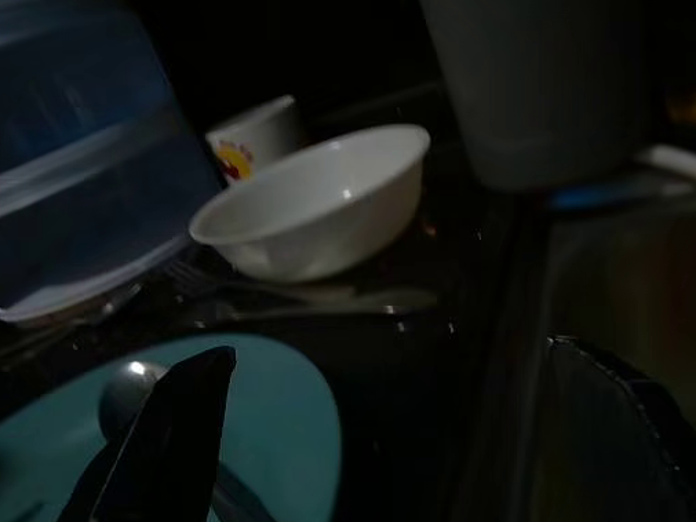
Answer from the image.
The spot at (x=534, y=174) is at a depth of 32 cm.
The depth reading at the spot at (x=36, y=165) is 39 cm.
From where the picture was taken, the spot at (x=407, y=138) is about 36 cm away.
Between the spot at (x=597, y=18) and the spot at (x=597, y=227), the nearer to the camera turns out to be the spot at (x=597, y=18).
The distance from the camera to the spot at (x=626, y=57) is 31 cm.
